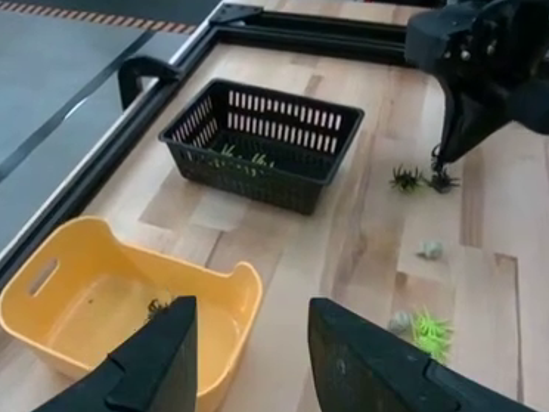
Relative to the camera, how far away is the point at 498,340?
34.4 cm

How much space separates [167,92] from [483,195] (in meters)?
0.337

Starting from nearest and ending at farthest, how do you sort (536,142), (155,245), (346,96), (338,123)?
(155,245), (338,123), (536,142), (346,96)

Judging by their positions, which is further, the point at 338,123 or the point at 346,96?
the point at 346,96

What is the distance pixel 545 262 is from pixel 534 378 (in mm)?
107

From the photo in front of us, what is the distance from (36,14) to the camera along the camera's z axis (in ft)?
8.776

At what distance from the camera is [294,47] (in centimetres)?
63.3

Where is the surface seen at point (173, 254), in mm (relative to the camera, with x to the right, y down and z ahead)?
(-84, 40, 385)

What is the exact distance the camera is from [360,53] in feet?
2.030

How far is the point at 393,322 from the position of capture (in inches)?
13.51

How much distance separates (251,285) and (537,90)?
24.0cm

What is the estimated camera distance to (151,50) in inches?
92.58

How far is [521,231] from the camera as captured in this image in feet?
1.384

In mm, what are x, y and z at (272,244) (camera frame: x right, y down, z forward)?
(-3, 32, 398)

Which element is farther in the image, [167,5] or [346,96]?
[167,5]

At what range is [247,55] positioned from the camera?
0.625m

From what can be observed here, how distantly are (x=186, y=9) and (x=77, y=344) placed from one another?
268.9cm

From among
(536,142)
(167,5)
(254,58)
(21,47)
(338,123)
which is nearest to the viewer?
(338,123)

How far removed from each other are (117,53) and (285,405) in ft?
7.695

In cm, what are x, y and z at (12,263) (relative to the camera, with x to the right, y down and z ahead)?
(-20.7, 4.5, 35.1)

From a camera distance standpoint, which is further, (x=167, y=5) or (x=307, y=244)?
(x=167, y=5)

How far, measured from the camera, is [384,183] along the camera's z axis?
1.502 ft

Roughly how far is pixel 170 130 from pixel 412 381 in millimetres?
385
